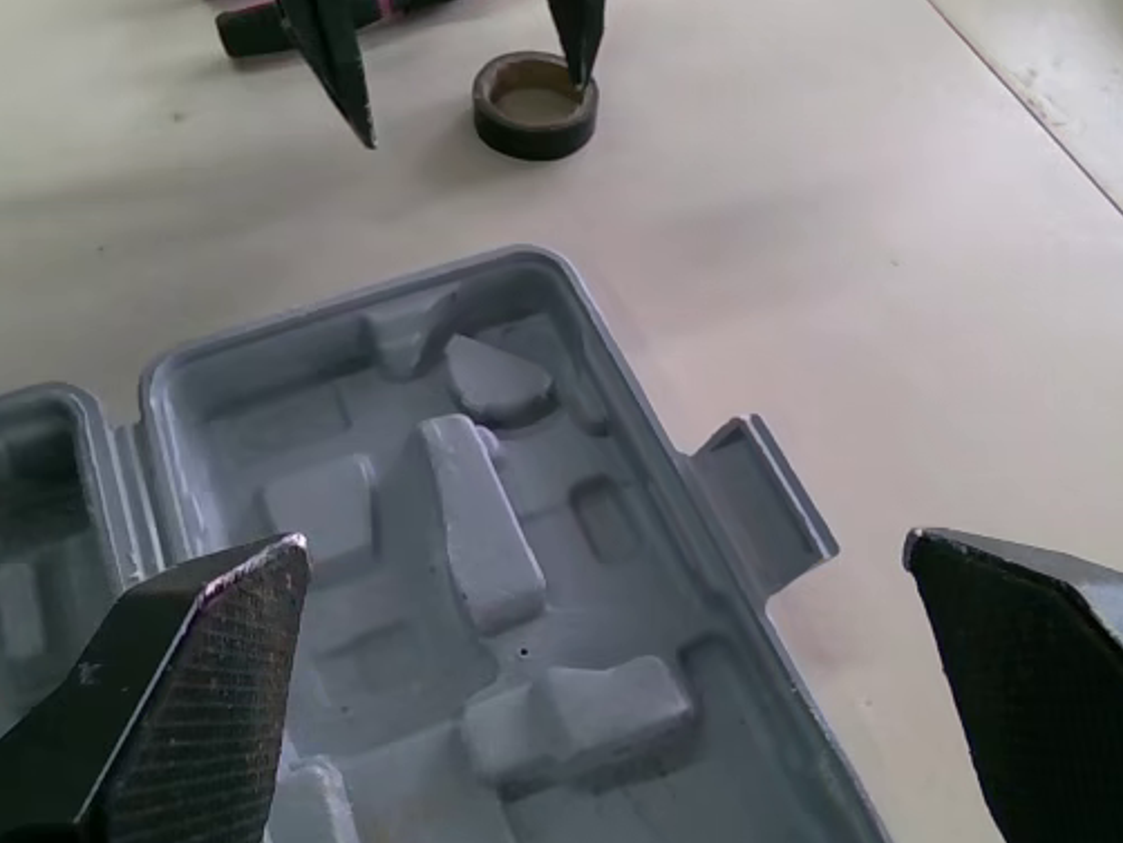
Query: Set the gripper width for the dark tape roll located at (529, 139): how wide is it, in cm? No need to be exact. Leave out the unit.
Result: 4
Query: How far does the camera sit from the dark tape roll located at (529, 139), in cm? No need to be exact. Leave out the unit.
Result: 28
